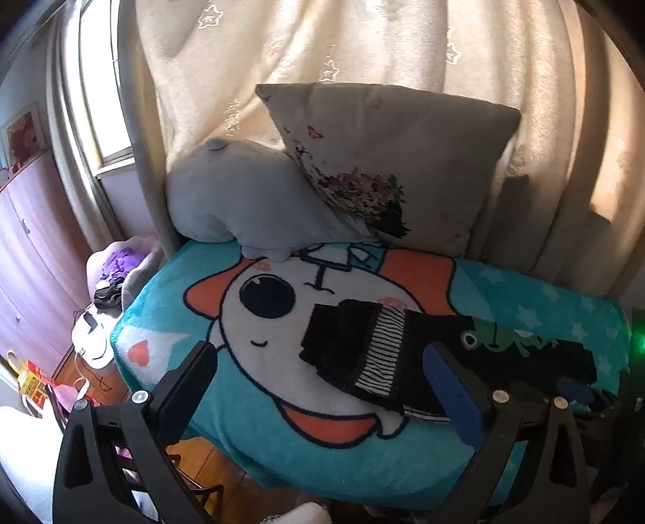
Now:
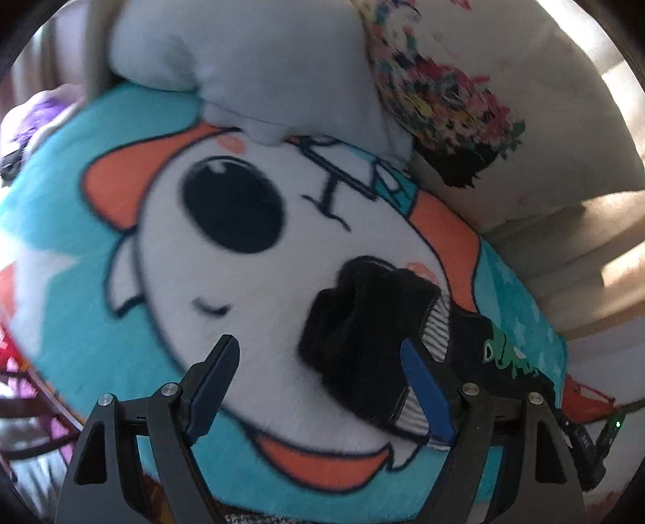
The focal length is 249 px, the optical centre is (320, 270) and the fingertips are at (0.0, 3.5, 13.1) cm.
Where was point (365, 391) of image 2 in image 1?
[337, 370]
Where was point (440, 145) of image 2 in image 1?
[372, 218]
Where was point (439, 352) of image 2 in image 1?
[392, 342]
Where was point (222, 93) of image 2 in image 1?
[247, 238]
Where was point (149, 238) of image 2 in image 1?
[226, 319]
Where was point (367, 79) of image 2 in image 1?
[317, 202]
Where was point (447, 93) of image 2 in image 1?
[350, 188]
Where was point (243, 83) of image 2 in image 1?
[256, 232]
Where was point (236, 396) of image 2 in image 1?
[271, 383]
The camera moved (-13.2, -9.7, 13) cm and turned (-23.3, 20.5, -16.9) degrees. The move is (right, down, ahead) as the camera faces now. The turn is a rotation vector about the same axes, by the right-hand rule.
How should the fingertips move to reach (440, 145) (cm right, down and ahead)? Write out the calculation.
In image 1: (372, 218)
Lens distortion: too large to triangulate
Estimated depth ≈ 21.7 cm
Right of the camera ≈ 12.8 cm
Down from the camera ≈ -13.3 cm
Offset = (right, down, depth) - fingertips = (12.8, -13.3, 21.7) - (0.0, 3.5, 13.1) = (12.8, -16.8, 8.6) cm
Between the fingers? no
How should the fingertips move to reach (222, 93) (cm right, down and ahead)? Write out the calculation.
In image 1: (247, 238)
Lens distortion: too large to triangulate
Estimated depth ≈ 19.3 cm
Right of the camera ≈ -10.1 cm
Down from the camera ≈ -18.3 cm
Offset = (right, down, depth) - fingertips = (-10.1, -18.3, 19.3) - (0.0, 3.5, 13.1) = (-10.1, -21.8, 6.2) cm
Between the fingers? no
